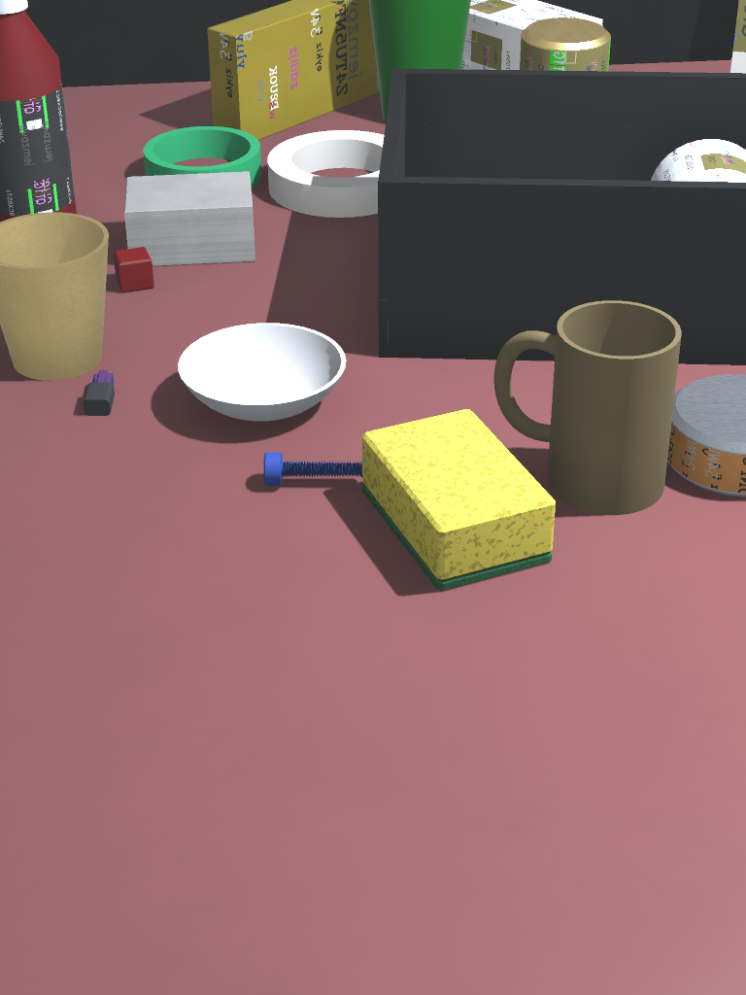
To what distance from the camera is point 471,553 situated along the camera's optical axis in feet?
2.77

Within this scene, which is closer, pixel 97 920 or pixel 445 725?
pixel 97 920

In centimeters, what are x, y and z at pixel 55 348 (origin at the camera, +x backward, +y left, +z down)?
(-101.9, 19.6, -9.2)

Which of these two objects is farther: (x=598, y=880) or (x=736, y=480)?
(x=736, y=480)

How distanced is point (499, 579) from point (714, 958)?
260 millimetres

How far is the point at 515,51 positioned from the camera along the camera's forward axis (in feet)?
4.52

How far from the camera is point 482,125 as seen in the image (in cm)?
116.6

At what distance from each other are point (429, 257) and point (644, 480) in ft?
0.70

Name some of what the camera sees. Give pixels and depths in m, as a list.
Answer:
- box [290, 64]: 1.358 m
- bowl [261, 370]: 1.034 m

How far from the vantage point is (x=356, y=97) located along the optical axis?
1.43 meters

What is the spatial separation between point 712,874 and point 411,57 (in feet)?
2.74

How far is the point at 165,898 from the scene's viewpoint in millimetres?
679

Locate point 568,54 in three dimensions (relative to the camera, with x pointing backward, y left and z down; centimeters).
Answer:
(-119.3, -14.2, -32.1)

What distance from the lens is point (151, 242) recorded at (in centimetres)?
115.8

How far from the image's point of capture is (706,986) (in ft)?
2.10

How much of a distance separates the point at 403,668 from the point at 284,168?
22.36 inches

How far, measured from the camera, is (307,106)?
4.566 feet

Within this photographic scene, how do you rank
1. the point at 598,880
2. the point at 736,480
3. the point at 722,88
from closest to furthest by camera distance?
1. the point at 598,880
2. the point at 736,480
3. the point at 722,88
